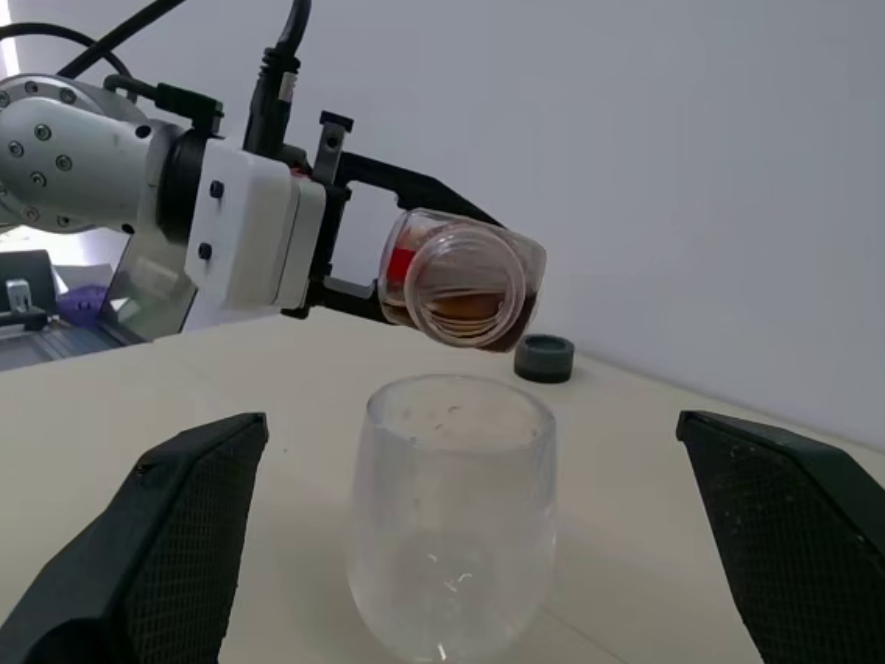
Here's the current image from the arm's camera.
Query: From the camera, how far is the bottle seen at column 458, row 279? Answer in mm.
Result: I'd estimate 213 millimeters.
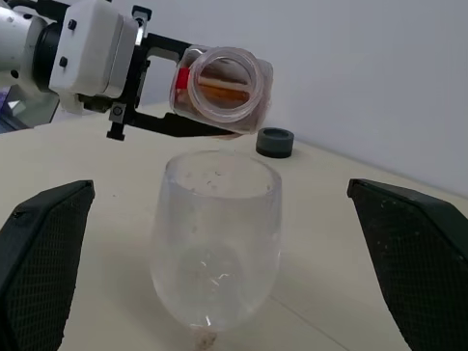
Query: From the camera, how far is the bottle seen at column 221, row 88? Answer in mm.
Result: I'd estimate 210 millimeters.
